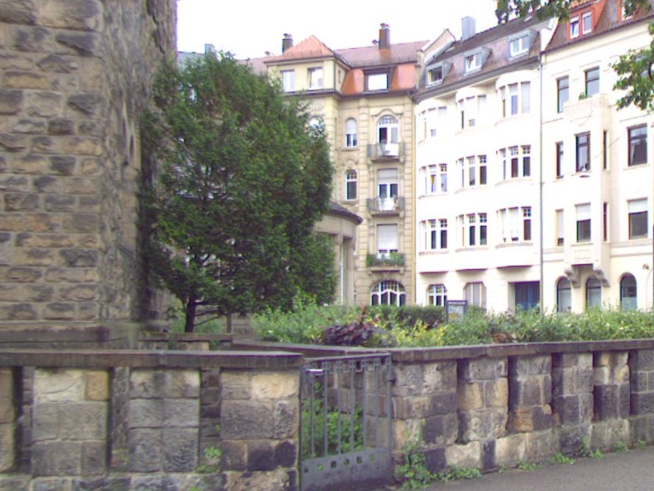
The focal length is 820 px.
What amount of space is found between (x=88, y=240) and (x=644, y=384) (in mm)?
6010

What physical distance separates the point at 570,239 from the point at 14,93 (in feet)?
122

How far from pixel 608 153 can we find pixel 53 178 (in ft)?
122

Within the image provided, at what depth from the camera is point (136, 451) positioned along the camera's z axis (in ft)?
40.4

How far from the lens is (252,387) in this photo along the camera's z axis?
587 centimetres

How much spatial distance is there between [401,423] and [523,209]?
44.8 m

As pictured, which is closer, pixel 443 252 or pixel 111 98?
pixel 111 98

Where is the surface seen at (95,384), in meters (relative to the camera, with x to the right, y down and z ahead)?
(-1.52, 0.90, 5.76)

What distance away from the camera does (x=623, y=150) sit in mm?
40819

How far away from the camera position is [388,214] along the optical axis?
56379 millimetres

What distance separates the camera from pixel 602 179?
4111 centimetres

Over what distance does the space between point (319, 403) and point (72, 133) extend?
387cm

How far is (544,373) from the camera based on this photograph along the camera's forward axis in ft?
24.5

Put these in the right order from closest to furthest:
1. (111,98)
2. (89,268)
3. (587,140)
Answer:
(89,268)
(111,98)
(587,140)

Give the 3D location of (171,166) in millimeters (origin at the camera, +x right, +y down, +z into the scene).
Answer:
(-2302, -1131, 13132)

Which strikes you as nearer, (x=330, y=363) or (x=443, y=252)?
(x=330, y=363)

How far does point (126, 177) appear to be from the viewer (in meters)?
12.9

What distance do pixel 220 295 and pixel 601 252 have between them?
32.0 meters

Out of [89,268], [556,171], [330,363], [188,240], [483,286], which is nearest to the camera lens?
[330,363]

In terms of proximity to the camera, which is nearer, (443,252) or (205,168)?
(205,168)

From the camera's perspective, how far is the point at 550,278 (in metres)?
44.7

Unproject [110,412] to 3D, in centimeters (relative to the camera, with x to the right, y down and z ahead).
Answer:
(-146, 111, 588)

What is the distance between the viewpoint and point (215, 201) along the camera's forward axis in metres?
13.2
